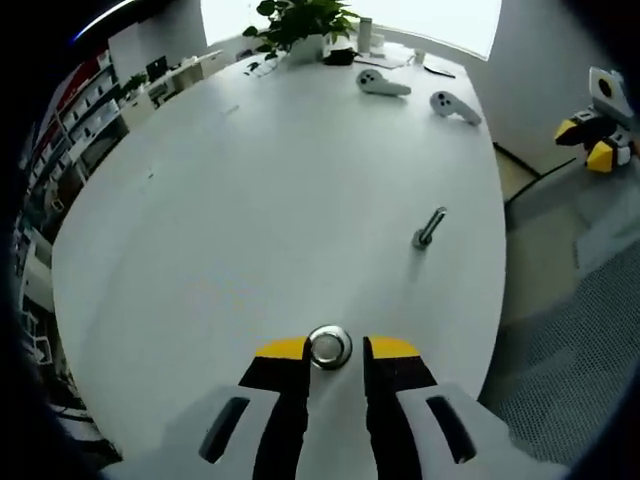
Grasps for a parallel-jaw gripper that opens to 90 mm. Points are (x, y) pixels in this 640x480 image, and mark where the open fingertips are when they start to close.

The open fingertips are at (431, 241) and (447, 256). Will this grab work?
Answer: No

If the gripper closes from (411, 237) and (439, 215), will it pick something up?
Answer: Yes

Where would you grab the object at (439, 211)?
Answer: [[411, 218], [446, 237]]

